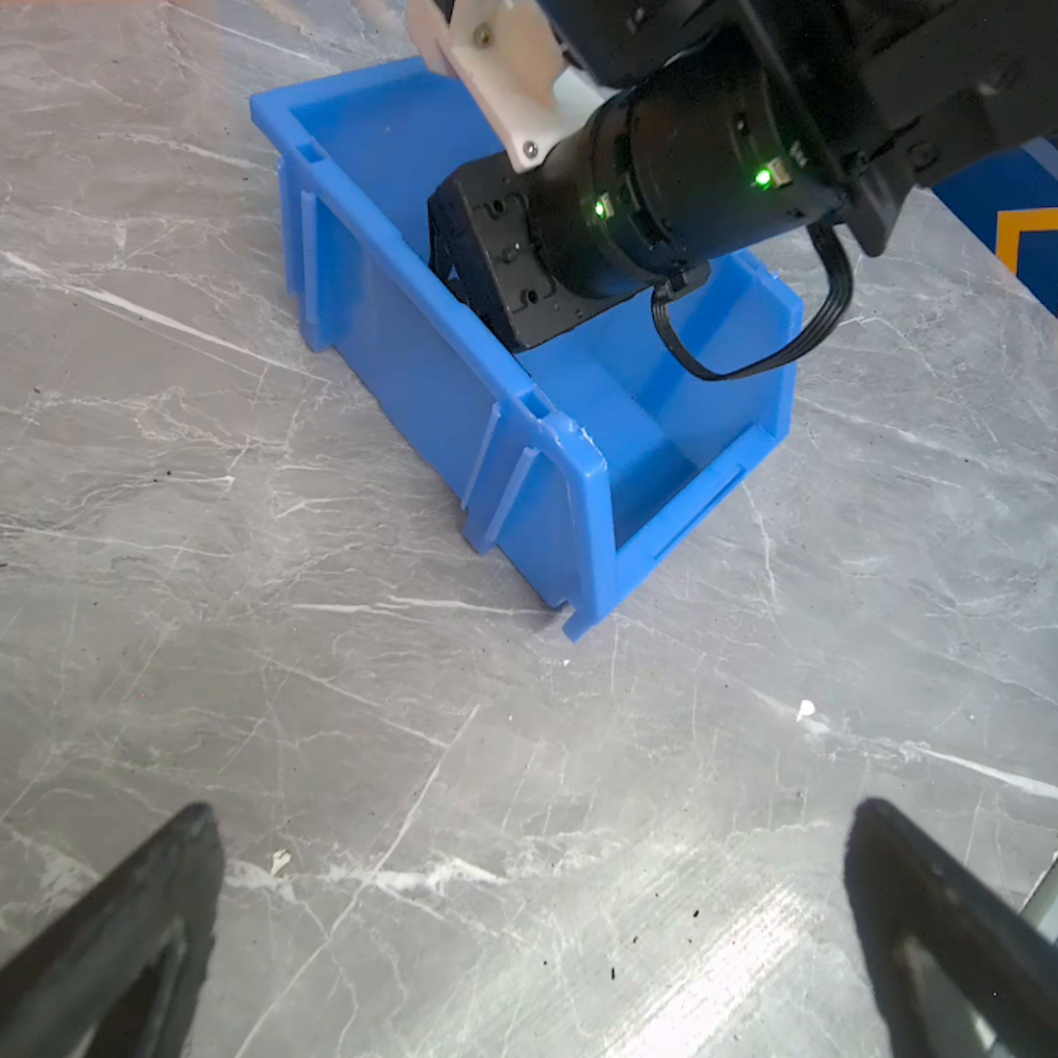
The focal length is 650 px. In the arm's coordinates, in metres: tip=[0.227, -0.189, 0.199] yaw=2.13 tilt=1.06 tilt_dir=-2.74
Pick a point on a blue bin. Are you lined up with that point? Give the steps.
Blue bin: pixel (591, 450)
Where the gripper would land if lowered vertically: (405, 888)
Error right in the picture ~ 0.039 m
Error up in the picture ~ 0.116 m
Picture right, in the arm's axes = (cos(yaw), sin(yaw)) = (cos(2.13), sin(2.13)) = (-0.531, 0.848)
Picture up, in the arm's axes = (-sin(yaw), cos(yaw)) = (-0.848, -0.531)
Move = error right * picture right + error up * picture up = 0.039 * (-0.531, 0.848) + 0.116 * (-0.848, -0.531) = (-0.119, -0.029) m
Goal = tip + move = (0.227, -0.189) + (-0.119, -0.029) = (0.108, -0.218) m
Distance to move = sqrt((-0.119)**2 + (-0.029)**2) = 0.122 m
Lined up (within 0.02 m)? 0.122 >= 0.02, so no
